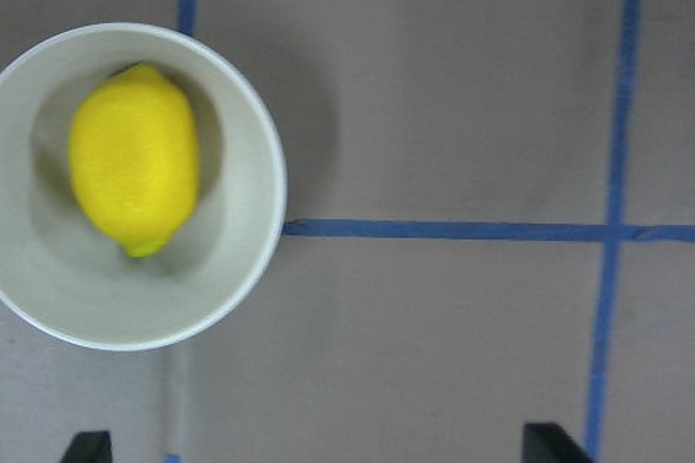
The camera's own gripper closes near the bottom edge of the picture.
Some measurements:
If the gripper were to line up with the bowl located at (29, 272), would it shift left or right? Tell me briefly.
I'd say left.
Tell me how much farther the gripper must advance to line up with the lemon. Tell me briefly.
That'd be 17.1 cm.
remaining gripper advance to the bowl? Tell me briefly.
Estimated 18.1 cm.
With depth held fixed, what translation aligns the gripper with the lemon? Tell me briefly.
7.5 cm left and 6.0 cm up should do it.
